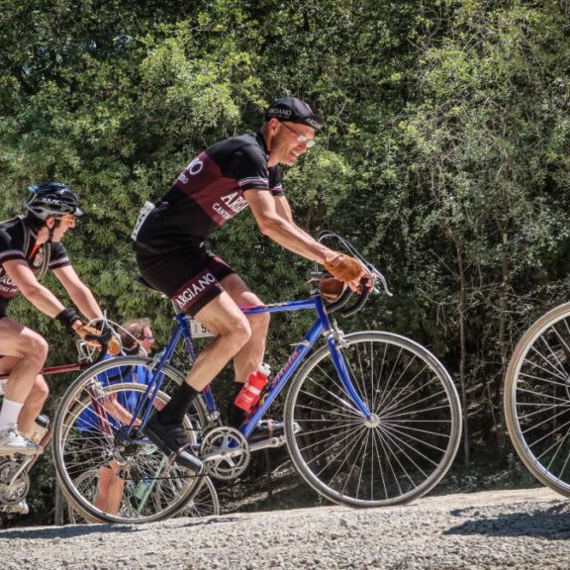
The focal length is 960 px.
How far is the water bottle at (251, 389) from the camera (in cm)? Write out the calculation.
Edges: (264, 368), (241, 409)
Physical size ≈ 26.2 cm
Apparent size = √((264 − 241)² + (409 − 368)²) = 47 px
Depth = focal length × physical size ÷ apparent size = 960 × 26.2 ÷ 47 = 535.1 cm
